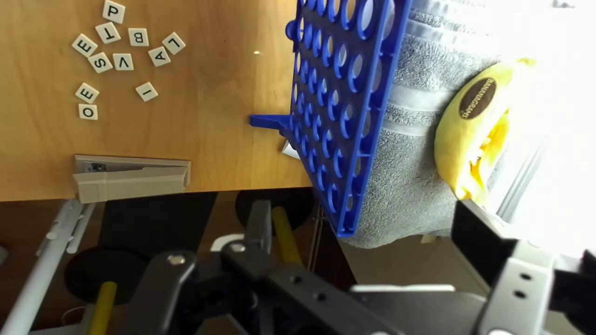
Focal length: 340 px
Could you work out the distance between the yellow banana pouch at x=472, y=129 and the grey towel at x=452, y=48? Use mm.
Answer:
About 101 millimeters.
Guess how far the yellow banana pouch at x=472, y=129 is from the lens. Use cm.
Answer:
It's 41.2 centimeters away.
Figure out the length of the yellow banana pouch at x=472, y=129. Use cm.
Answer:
It's about 16.3 centimeters long.
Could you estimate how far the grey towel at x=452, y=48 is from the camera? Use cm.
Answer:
Maybe 37.9 centimeters.
